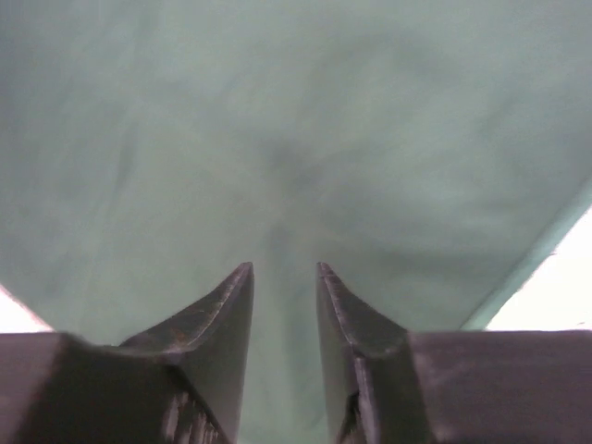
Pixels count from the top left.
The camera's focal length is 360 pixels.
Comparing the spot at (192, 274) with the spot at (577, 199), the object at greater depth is the spot at (192, 274).
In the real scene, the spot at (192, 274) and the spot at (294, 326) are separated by 0.08 m, point to point.
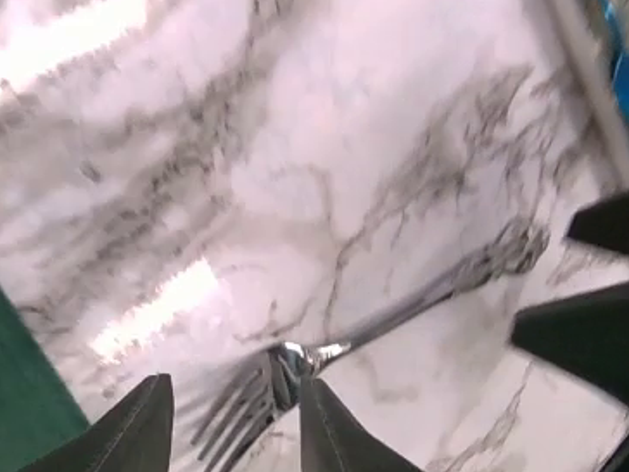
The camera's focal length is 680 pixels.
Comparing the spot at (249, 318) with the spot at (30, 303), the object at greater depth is the spot at (249, 318).
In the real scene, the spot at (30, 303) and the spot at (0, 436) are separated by 0.04 m, point to point.
